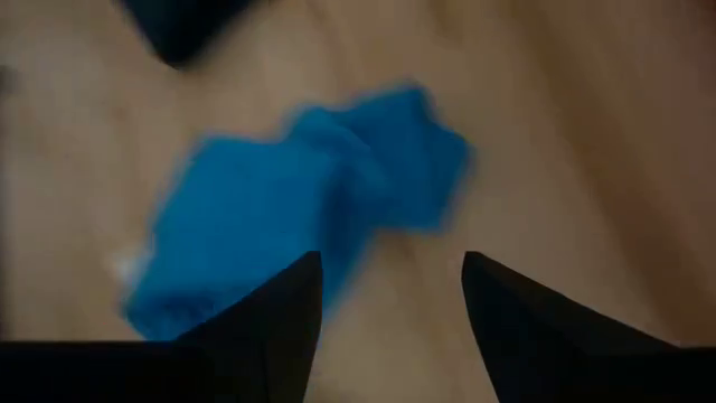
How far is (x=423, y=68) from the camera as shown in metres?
0.259

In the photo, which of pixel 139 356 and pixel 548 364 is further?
pixel 548 364

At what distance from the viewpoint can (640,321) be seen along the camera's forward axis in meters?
0.196

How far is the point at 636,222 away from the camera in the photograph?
0.677ft

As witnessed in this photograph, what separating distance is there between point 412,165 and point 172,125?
0.209 meters

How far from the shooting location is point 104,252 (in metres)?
0.291

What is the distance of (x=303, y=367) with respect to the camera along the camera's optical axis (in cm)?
8.4

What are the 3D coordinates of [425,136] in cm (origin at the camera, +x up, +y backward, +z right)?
(4.2, -22.7, 4.1)

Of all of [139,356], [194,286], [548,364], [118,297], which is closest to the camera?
[139,356]

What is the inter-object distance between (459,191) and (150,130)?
0.849 feet

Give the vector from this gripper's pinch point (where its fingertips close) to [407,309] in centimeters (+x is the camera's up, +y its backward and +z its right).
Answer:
(-4.8, -11.7, 1.9)

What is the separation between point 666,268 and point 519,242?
0.250 ft

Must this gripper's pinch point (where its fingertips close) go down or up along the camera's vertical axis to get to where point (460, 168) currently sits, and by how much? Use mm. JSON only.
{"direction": "up", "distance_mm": 41}

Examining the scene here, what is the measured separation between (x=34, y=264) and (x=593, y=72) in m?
0.455

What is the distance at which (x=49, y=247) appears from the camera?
30.6cm

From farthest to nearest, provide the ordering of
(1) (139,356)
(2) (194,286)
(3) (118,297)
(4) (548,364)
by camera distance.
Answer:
1. (3) (118,297)
2. (2) (194,286)
3. (4) (548,364)
4. (1) (139,356)

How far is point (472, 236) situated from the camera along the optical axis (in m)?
0.227

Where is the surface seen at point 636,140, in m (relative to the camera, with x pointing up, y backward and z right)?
(0.038, -0.215, 0.165)

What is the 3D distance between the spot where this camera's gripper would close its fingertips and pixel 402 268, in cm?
12.7

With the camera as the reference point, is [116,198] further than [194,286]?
Yes

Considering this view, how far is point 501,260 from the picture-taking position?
0.220 metres

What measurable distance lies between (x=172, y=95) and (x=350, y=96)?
0.159 meters

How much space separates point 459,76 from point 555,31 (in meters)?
0.069

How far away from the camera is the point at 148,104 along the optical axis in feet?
1.031

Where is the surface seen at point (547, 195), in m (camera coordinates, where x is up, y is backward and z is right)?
(0.005, -0.221, 0.115)

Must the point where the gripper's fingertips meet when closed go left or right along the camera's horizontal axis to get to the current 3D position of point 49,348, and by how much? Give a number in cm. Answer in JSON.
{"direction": "left", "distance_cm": 4.1}
